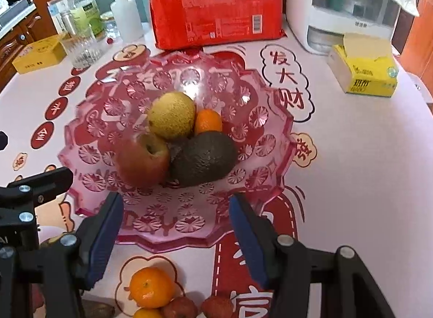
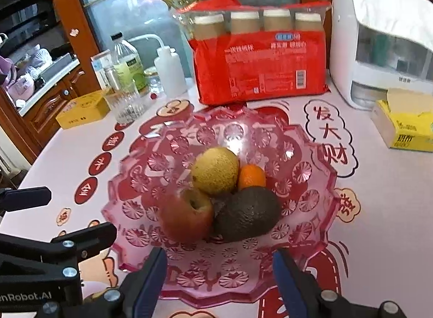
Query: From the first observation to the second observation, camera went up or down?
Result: up
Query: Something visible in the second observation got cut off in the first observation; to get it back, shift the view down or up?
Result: up
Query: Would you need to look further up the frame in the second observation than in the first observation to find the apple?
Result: no
